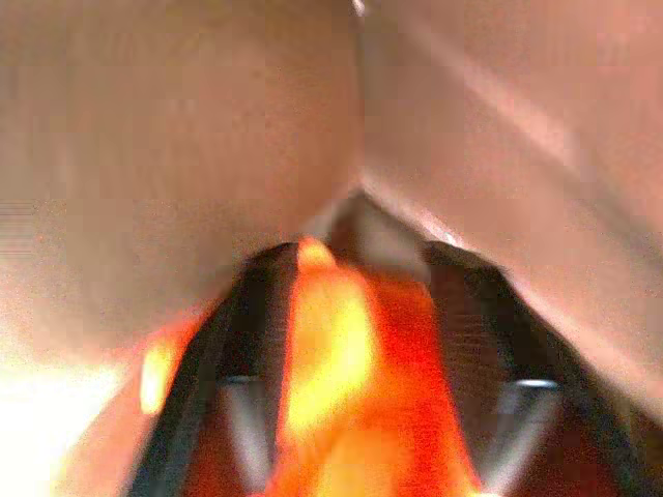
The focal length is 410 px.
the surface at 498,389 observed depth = 6.4 centimeters
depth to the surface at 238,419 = 6.5 centimeters
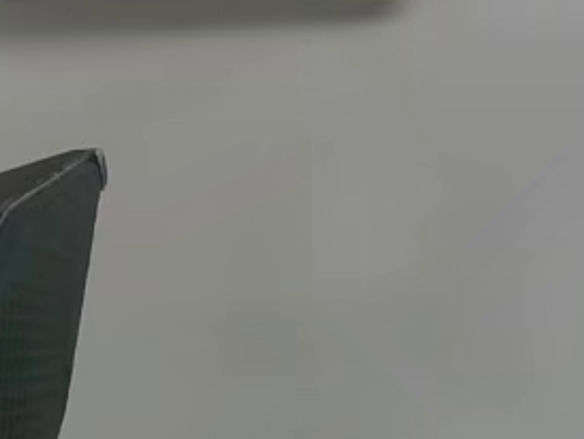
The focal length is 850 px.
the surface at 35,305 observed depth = 7.8 centimeters
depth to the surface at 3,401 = 7.1 centimeters
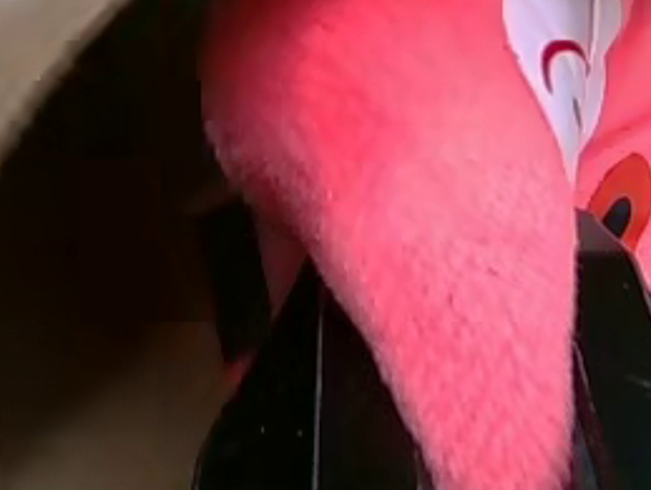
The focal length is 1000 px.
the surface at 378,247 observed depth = 6.5 centimeters
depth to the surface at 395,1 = 7.3 centimeters
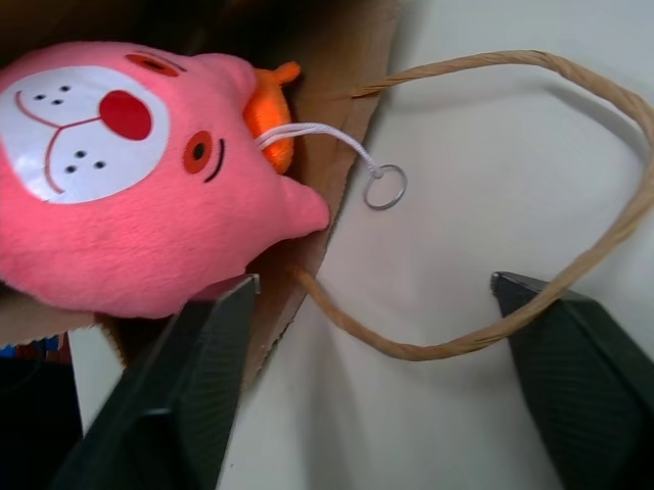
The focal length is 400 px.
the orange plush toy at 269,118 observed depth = 14.9 centimeters
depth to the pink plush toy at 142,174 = 10.2 centimeters
